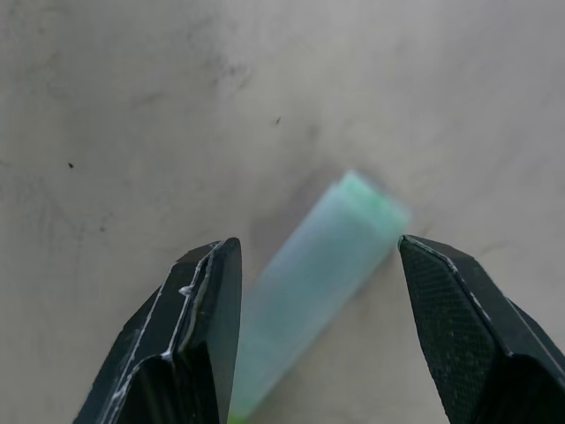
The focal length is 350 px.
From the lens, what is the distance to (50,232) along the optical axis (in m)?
0.121

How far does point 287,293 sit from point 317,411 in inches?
1.41

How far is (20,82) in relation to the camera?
11.9cm

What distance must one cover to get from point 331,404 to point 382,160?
73 millimetres

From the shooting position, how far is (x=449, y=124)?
100mm

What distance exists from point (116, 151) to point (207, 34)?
48mm

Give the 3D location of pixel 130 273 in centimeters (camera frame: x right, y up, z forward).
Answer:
(-4.9, -2.0, 11.5)

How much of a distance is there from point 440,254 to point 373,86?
5.2cm

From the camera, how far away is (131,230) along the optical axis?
0.115 m

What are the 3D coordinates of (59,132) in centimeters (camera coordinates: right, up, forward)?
(-7.5, 2.8, 11.8)

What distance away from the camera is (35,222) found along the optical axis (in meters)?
0.122

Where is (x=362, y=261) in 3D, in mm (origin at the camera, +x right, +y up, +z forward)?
(24, -14, 102)

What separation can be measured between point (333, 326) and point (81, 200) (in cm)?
9.3

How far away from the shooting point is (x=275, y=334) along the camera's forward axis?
4.09 inches

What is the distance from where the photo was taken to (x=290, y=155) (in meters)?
0.104

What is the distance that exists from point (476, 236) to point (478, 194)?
0.040ft

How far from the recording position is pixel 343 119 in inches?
4.02

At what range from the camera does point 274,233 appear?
0.106 m
